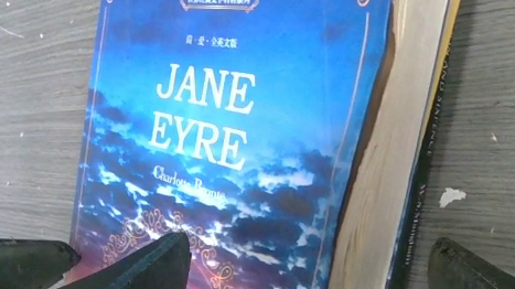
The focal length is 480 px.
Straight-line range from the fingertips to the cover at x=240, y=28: 8 cm.
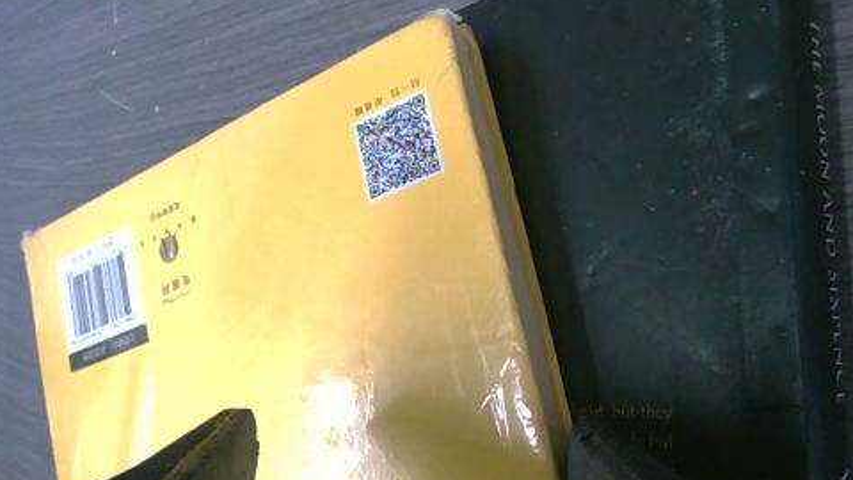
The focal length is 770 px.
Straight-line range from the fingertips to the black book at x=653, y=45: 9 cm.
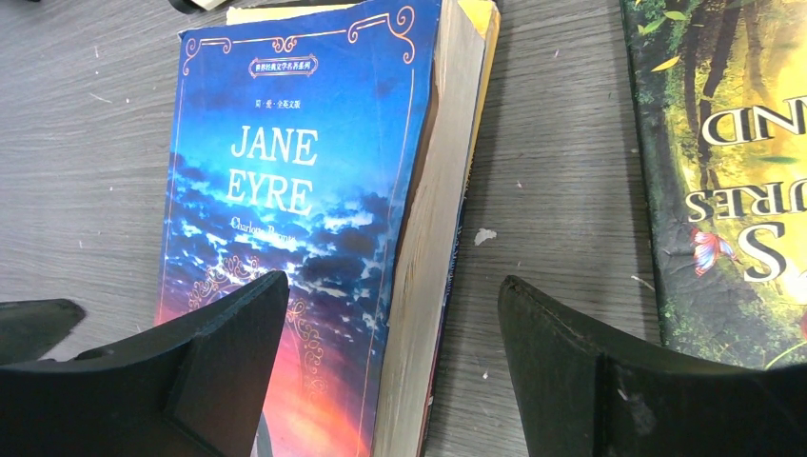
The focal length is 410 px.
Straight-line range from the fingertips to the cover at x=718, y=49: 13 cm.
